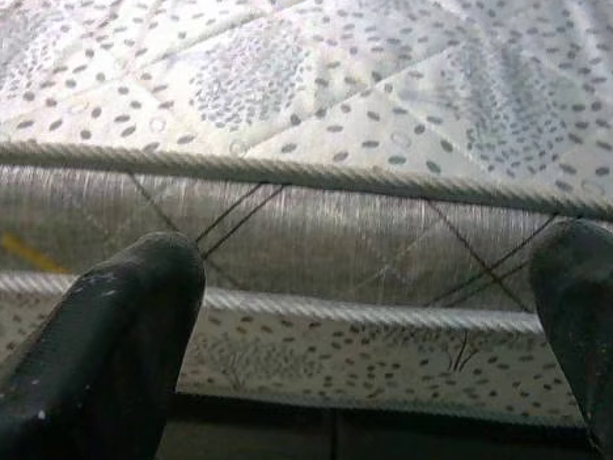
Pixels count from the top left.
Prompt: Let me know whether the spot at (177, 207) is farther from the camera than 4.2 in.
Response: yes

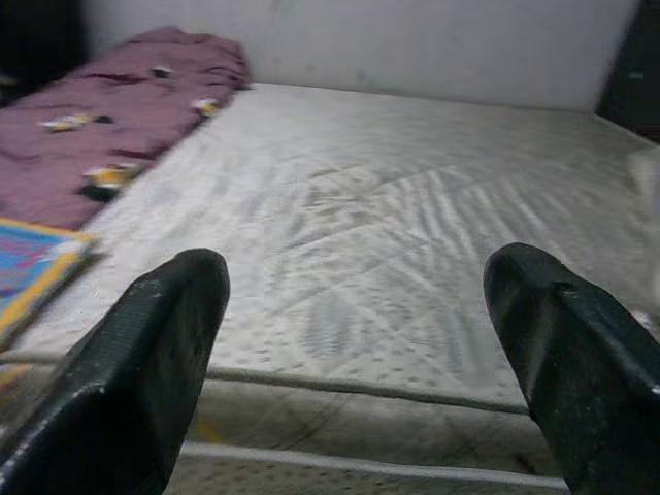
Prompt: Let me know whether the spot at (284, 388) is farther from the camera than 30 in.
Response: no

